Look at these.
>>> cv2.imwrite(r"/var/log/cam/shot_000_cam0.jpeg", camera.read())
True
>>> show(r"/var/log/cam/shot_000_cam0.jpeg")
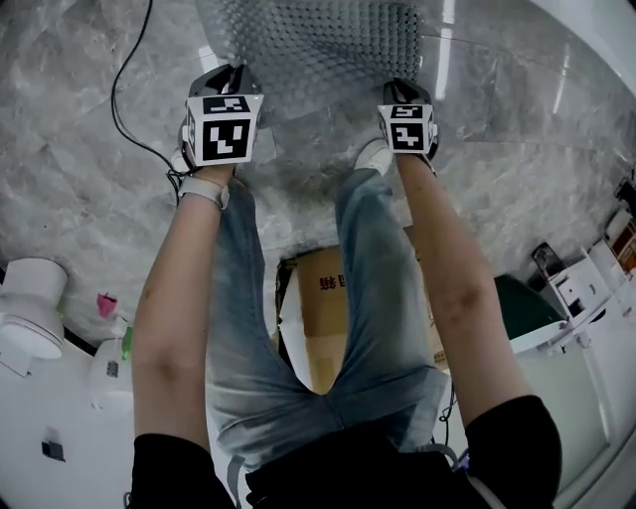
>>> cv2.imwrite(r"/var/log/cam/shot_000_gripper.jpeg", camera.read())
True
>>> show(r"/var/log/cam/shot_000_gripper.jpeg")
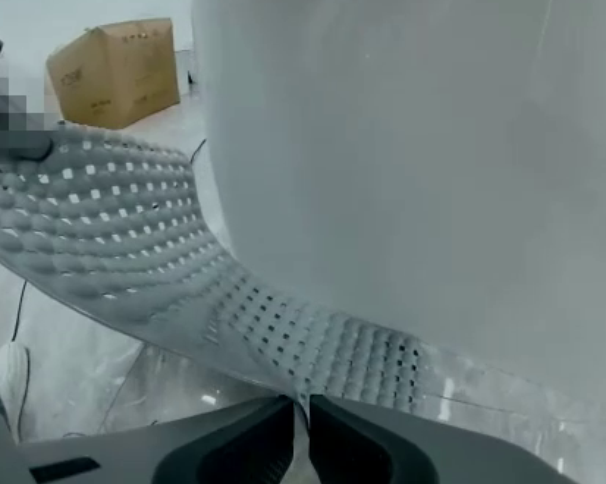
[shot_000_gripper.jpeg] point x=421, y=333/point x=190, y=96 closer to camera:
Point x=421, y=333
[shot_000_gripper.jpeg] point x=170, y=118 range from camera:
1187 mm
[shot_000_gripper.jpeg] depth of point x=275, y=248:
356 mm
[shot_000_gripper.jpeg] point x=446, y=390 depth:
287 mm
